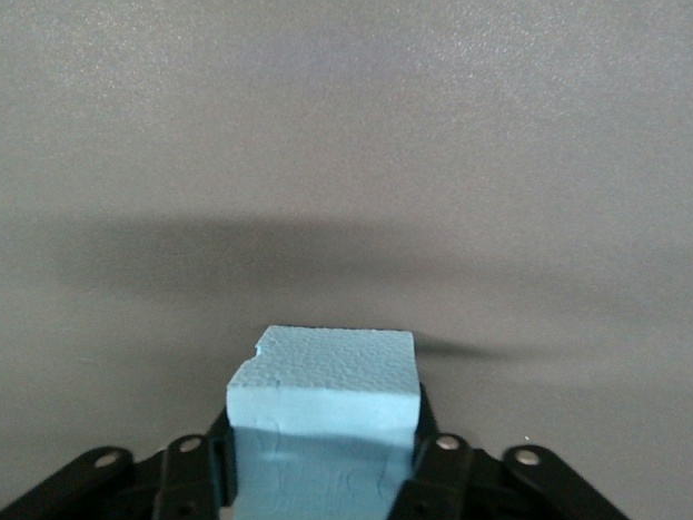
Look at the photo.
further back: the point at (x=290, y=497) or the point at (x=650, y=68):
point at (x=650, y=68)
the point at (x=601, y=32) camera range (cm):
15
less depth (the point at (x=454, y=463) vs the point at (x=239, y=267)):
point at (x=454, y=463)
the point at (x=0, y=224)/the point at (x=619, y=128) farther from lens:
point at (x=0, y=224)
